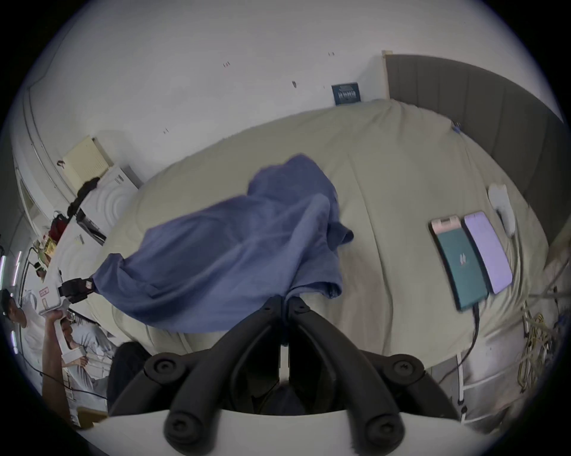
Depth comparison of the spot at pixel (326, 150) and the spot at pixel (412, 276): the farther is the spot at pixel (326, 150).
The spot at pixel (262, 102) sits 0.87 m from the camera.
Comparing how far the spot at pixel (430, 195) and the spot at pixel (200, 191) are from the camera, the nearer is the spot at pixel (430, 195).
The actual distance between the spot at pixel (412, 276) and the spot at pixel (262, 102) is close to 1.16 m.
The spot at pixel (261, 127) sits 0.84 m from the camera.
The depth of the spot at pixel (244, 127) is 1.00 m.
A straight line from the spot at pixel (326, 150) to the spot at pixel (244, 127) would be 0.83 m long.
